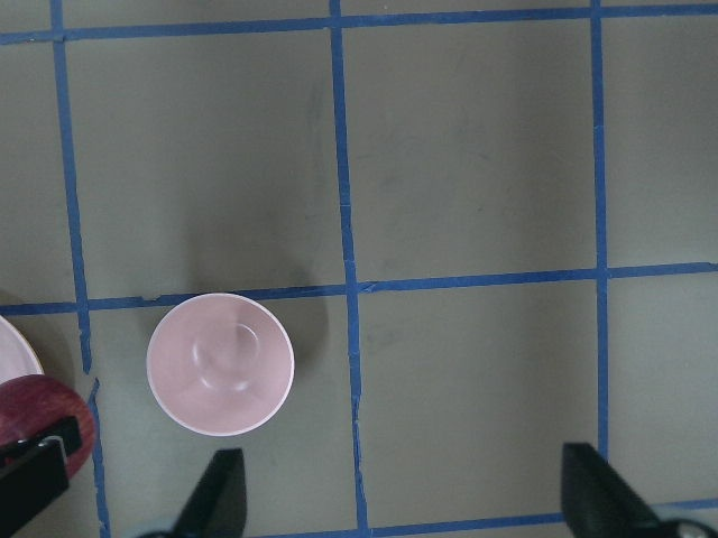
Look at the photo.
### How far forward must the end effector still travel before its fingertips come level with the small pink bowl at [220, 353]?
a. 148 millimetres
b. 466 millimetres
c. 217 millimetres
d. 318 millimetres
d

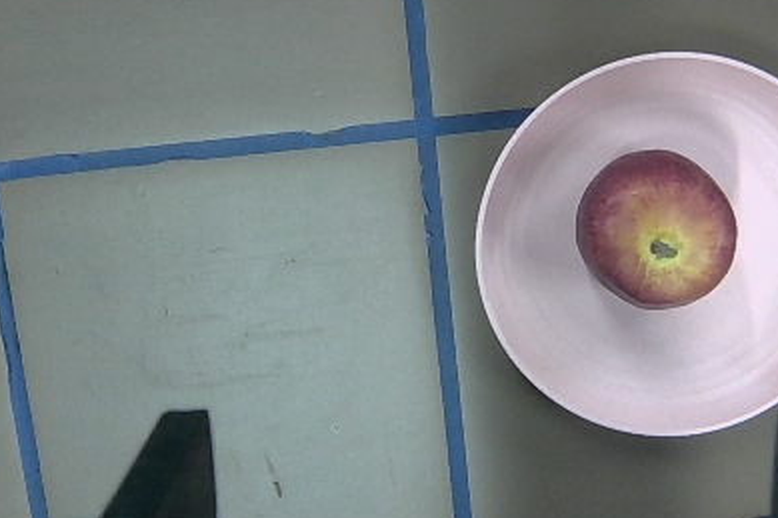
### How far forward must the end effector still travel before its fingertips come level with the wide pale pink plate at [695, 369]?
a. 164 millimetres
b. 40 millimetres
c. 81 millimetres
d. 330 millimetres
d

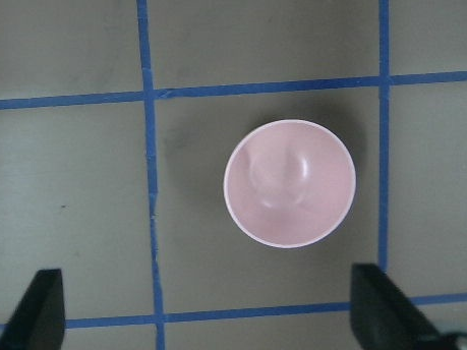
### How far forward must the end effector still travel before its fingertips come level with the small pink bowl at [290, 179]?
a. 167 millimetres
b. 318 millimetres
b

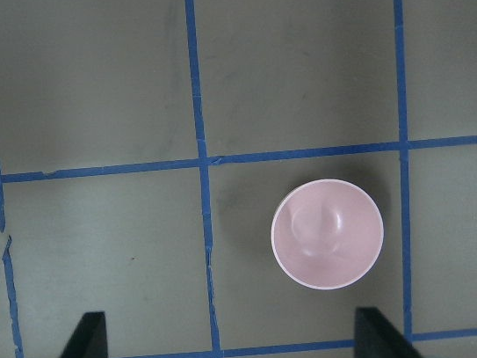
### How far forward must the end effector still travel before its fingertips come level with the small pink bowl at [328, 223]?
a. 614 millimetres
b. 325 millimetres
b

